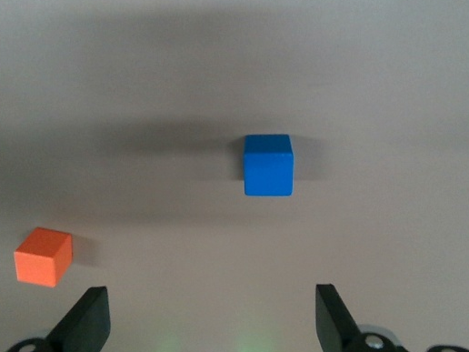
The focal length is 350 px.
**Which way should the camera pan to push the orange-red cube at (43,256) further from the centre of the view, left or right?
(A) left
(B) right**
B

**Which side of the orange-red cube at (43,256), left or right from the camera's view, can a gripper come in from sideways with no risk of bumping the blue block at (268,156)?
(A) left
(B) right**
A

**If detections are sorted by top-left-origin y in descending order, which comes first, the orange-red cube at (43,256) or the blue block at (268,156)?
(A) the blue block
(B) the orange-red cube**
B

